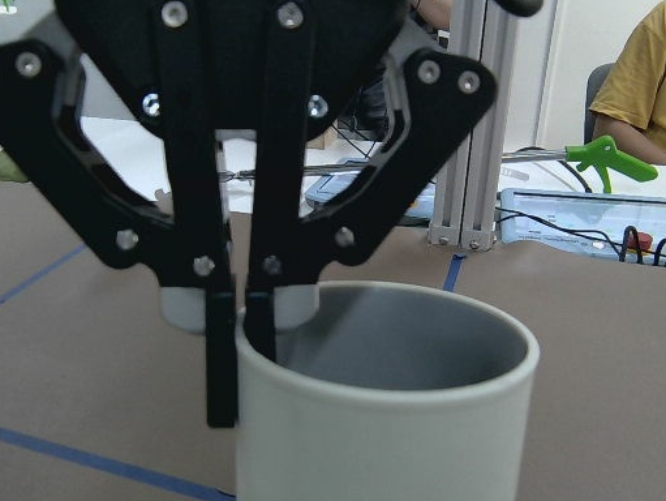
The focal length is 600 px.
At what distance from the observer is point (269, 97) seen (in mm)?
135

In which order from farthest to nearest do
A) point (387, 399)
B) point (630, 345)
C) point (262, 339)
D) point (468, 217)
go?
point (468, 217)
point (630, 345)
point (262, 339)
point (387, 399)

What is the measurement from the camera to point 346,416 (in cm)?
11.9

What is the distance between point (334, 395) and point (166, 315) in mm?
56

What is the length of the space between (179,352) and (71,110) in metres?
0.375

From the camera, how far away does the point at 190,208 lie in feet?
0.472

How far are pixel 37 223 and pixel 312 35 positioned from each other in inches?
26.94

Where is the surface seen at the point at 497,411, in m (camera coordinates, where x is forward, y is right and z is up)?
(0.126, 0.034, -0.033)

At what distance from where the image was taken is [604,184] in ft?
3.435

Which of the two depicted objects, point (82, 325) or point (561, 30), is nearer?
point (82, 325)

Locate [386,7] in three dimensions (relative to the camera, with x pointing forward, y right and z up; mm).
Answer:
(135, 12, 54)

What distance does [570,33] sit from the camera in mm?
2253

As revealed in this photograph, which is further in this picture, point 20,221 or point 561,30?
point 561,30

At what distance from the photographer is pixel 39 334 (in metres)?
0.512

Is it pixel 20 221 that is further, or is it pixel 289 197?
pixel 20 221

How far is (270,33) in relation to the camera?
13.2 cm

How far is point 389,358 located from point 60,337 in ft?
1.352

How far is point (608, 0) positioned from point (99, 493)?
2.380 meters

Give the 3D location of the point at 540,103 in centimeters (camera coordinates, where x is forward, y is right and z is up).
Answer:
(238.5, 81.3, 57.6)

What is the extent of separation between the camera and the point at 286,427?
0.128m

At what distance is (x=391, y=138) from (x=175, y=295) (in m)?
0.066

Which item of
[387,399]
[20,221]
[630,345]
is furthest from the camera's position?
[20,221]

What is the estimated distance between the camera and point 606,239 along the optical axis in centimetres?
82.4
